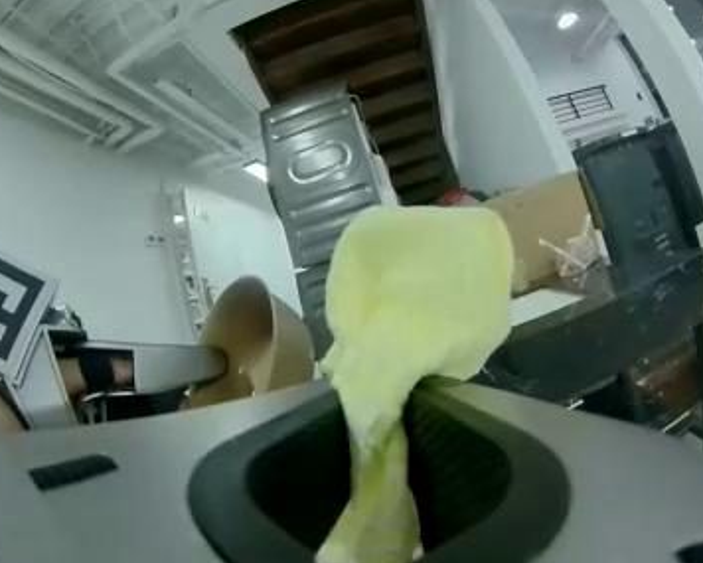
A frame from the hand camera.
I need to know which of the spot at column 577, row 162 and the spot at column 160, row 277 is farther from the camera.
the spot at column 160, row 277
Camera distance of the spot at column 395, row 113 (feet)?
approximately 7.0 feet
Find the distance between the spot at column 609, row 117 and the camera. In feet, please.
approximately 9.8 feet
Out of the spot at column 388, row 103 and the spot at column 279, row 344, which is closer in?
the spot at column 279, row 344
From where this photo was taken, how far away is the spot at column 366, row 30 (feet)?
approximately 5.2 feet
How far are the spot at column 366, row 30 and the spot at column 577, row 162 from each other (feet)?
approximately 5.3 feet
